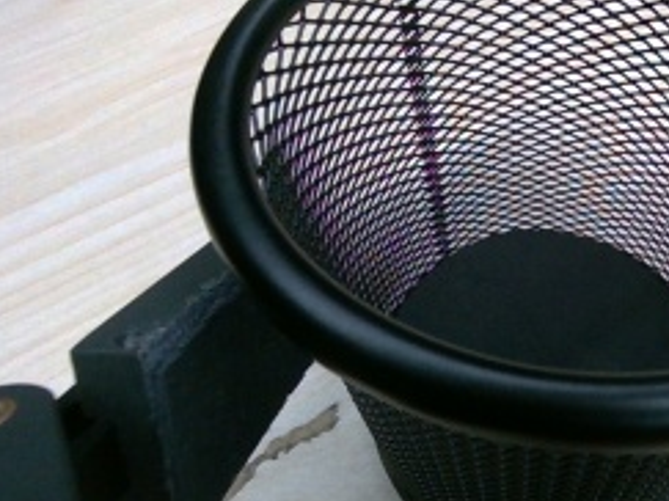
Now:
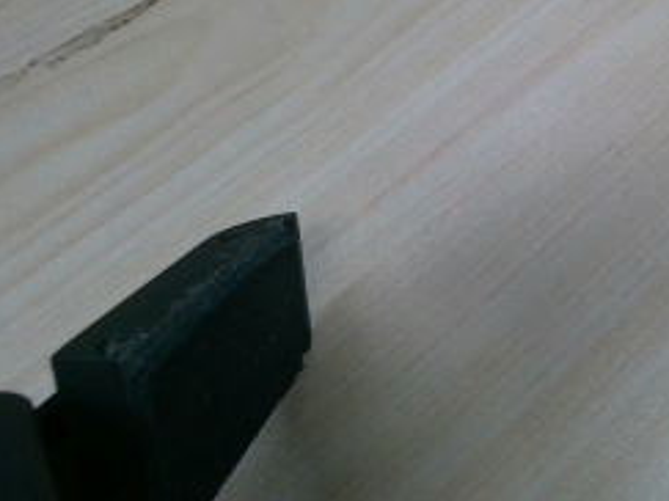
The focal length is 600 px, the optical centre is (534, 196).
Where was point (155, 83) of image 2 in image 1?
out of view
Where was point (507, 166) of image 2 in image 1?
out of view
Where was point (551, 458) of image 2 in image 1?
out of view
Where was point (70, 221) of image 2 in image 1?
out of view
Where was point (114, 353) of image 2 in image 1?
on the gripper
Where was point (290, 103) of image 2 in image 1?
out of view
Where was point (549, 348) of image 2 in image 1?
out of view
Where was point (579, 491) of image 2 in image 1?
out of view
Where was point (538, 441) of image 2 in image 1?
out of view
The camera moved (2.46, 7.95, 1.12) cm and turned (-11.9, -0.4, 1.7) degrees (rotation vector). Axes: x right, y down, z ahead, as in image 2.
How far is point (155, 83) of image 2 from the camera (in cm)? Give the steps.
Same point in image 1: out of view, so can't triangulate
Depth ≈ 12.5 cm
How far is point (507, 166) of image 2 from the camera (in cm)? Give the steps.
Same point in image 1: out of view, so can't triangulate
Depth ≈ 11.8 cm
